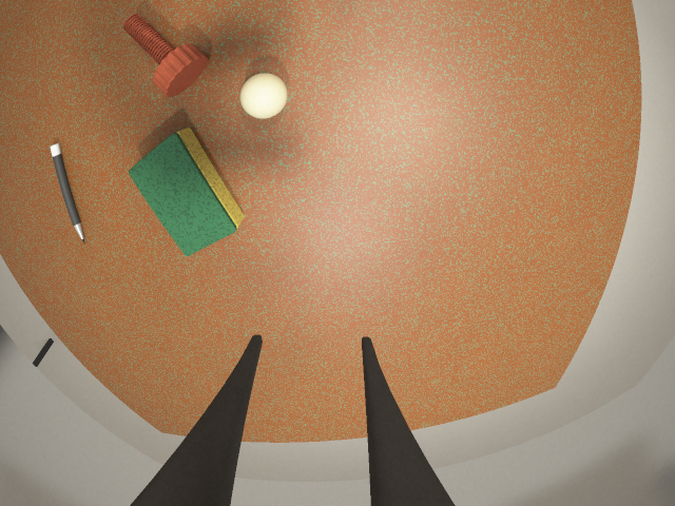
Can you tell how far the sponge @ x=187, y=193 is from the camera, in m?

0.242 metres.

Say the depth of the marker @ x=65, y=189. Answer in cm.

25.0 centimetres.

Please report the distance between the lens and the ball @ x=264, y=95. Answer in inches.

7.6 inches.

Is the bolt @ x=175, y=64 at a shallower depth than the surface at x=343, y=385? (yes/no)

Yes.

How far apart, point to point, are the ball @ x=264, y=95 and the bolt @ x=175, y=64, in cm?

8.0 centimetres.

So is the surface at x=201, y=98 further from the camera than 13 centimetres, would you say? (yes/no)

Yes.

